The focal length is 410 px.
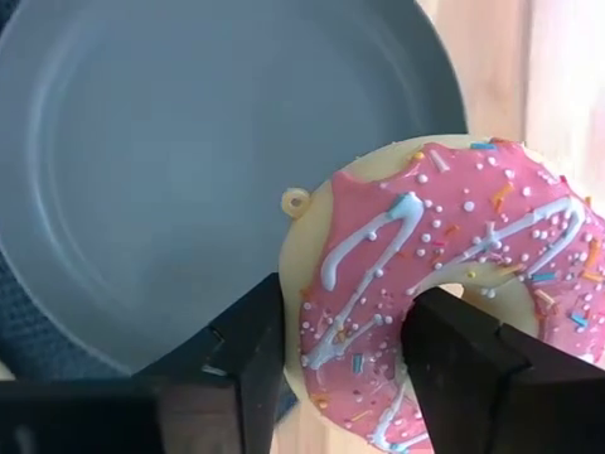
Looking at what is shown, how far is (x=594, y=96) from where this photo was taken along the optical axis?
0.209 metres

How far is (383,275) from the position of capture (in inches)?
3.35

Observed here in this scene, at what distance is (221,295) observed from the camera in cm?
18.5

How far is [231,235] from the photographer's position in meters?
0.185

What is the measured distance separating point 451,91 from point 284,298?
132 mm

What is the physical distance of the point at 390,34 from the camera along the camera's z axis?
18.2 cm

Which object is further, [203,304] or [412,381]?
[203,304]

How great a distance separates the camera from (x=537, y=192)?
0.084 m

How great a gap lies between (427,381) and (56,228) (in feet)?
0.524

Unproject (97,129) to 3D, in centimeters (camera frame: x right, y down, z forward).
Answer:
(-8.7, -4.2, 17.6)

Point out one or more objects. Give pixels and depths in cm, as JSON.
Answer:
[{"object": "pink-frosted donut", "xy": [502, 216], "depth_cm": 8.4}]

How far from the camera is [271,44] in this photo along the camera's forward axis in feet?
0.604

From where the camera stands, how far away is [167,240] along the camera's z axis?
18.2cm

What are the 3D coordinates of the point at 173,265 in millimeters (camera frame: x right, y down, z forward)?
(-57, 17, 183)

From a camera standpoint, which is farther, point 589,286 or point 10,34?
point 10,34

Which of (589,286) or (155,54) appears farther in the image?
(155,54)

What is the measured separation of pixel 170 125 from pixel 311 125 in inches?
2.46

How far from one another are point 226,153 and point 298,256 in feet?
0.348
